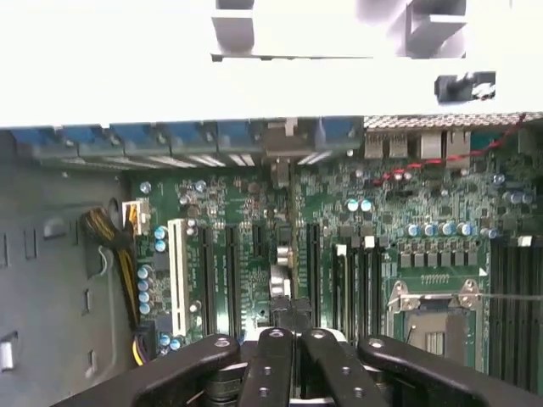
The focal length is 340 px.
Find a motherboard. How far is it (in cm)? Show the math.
Location: (383, 232)
Edges: (137, 251), (495, 251)
Apparent size = 495 - 137 = 358 px
True size ≈ 27.8 cm
Depth = focal length × true size / apparent size = 340 × 27.8 / 358 = 26.4 cm
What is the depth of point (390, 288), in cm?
25.8
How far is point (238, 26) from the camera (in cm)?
23.4
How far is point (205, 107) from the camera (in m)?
0.102
